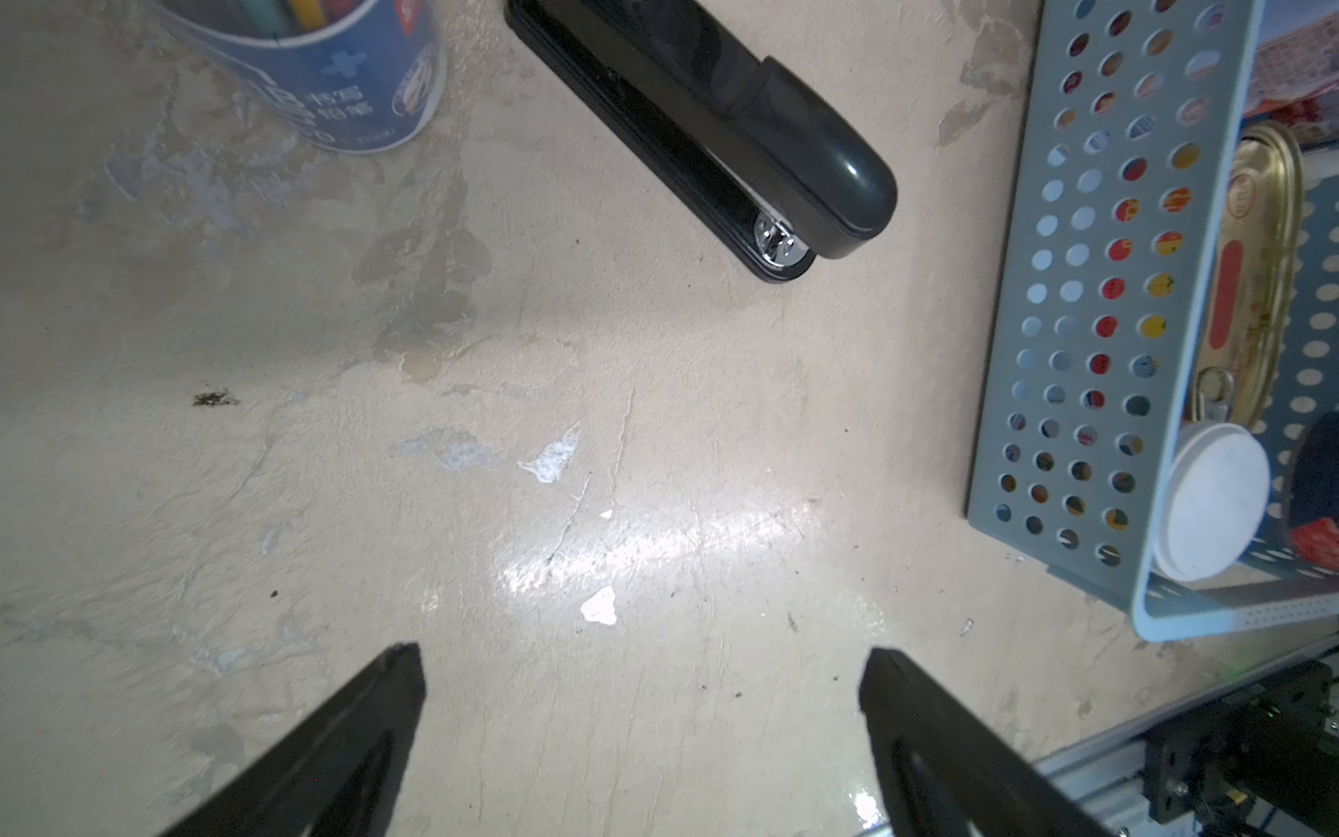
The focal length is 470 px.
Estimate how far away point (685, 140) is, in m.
0.187
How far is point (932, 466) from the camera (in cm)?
25.5
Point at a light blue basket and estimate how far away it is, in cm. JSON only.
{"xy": [1141, 74], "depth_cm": 18.8}
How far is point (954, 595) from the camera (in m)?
0.272
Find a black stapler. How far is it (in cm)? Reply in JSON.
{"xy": [778, 176], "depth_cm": 15.3}
